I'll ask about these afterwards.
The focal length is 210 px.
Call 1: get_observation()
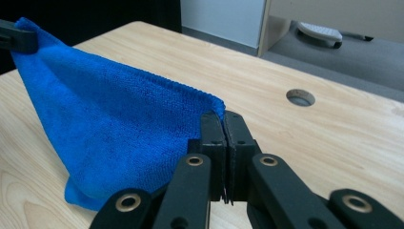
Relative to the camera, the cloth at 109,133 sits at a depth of 17.8 cm.
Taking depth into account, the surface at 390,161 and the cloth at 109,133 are 35.1 cm apart.
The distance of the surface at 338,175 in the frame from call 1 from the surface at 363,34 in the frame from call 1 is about 129.1 cm.
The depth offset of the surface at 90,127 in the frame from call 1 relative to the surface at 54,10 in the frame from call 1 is -82.4 cm.
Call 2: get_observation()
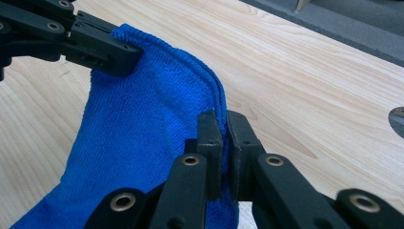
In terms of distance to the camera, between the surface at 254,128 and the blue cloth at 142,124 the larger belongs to the surface at 254,128.
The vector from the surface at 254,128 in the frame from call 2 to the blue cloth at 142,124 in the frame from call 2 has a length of 13.7 cm.
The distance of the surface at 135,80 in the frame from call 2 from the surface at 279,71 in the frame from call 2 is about 20.7 cm.
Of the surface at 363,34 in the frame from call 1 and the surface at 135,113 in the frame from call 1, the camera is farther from the surface at 363,34 in the frame from call 1.
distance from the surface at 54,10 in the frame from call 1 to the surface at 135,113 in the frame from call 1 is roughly 120.7 cm
